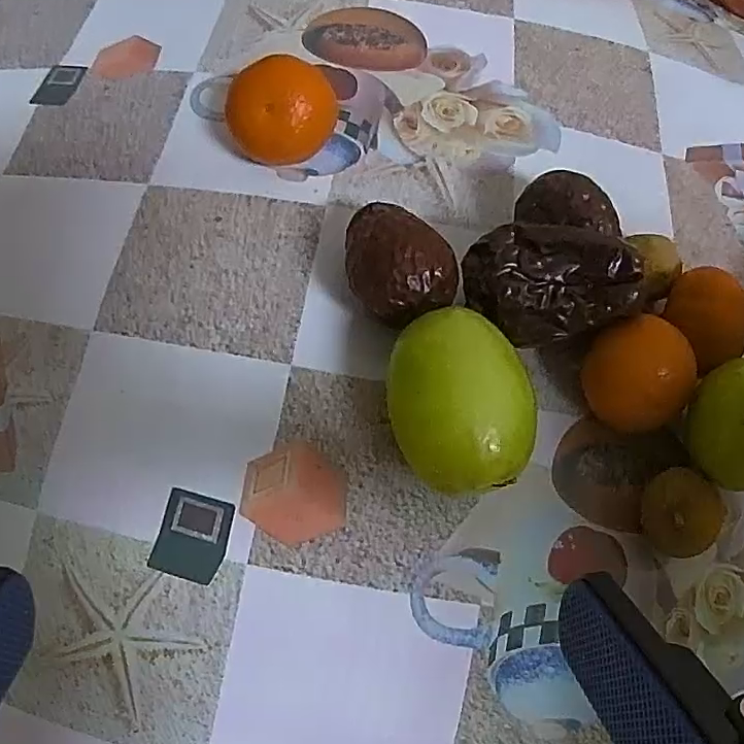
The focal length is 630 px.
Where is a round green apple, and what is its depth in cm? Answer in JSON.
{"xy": [461, 389], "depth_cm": 15.2}
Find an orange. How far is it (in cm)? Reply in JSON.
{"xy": [638, 374], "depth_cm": 15.7}
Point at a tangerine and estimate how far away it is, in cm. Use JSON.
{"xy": [706, 305], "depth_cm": 16.4}
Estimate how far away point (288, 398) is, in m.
0.19
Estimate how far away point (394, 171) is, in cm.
22.0
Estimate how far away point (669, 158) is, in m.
0.22
